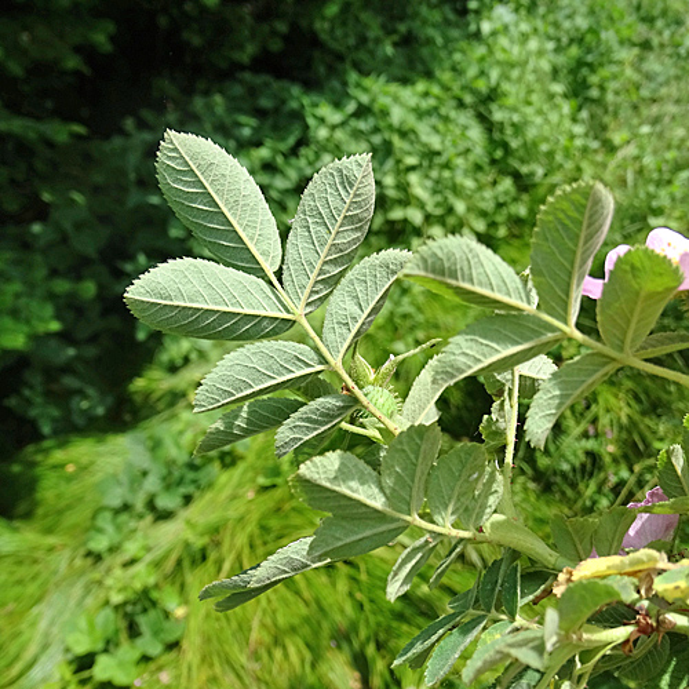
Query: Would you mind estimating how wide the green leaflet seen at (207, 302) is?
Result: Approx. 0.6 inches.
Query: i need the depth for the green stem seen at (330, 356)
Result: Approx. 8.1 inches.
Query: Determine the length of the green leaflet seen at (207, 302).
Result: Approx. 1.3 inches.
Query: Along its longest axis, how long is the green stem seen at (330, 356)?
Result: Approx. 1.7 inches.
